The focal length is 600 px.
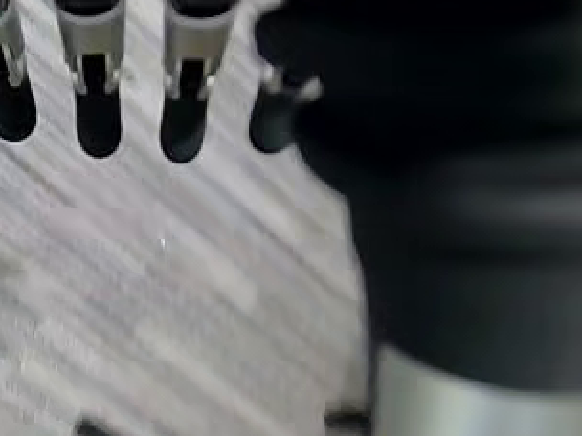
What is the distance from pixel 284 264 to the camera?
0.684 metres

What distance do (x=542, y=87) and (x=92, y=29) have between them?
0.357ft

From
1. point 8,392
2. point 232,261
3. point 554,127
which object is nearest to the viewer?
point 554,127

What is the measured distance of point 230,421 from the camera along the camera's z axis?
0.624 m

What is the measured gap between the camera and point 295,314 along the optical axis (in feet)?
2.244

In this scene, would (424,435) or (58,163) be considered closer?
(424,435)

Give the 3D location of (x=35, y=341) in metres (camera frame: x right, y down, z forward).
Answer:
(-0.240, 0.117, 0.528)

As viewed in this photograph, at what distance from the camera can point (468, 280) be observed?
0.064 meters

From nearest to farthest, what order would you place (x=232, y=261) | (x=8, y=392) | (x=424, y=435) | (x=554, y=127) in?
(x=554, y=127)
(x=424, y=435)
(x=8, y=392)
(x=232, y=261)

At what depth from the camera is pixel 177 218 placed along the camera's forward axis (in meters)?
0.620

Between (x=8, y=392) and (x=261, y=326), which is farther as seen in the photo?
(x=261, y=326)

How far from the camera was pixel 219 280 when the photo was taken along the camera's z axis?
0.637 meters

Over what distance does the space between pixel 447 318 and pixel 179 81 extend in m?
0.095

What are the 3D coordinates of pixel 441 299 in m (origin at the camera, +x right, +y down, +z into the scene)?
(0.016, 0.009, 0.067)

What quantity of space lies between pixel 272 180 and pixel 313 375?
228mm

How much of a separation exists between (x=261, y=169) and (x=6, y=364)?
342 mm

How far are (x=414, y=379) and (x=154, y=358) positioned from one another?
551mm

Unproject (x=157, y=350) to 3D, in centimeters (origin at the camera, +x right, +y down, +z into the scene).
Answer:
(-13.5, 13.7, 59.1)

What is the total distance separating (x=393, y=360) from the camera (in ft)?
0.243

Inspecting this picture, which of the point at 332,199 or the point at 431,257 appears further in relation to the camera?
the point at 332,199

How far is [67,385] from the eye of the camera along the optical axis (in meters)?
0.539

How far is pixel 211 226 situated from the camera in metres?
0.641

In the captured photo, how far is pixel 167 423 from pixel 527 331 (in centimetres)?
57.7
